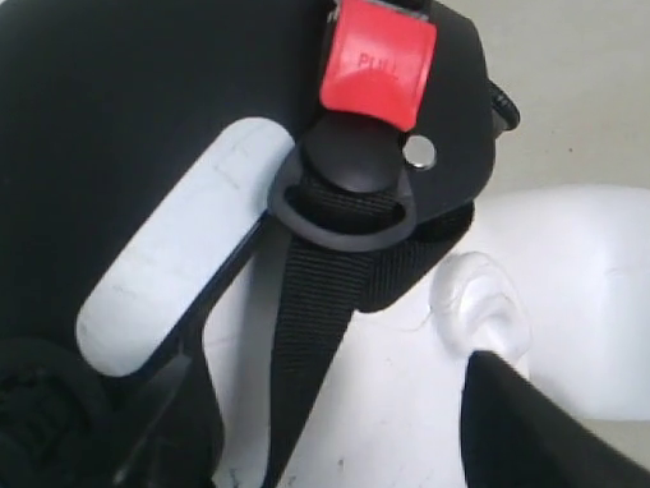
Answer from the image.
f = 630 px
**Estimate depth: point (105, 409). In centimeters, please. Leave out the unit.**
13.8

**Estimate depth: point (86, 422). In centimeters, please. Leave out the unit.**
13.8

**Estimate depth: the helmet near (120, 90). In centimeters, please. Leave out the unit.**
15.3

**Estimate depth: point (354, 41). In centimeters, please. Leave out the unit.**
13.6

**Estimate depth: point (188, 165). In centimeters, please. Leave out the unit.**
14.6

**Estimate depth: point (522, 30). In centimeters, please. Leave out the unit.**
48.2

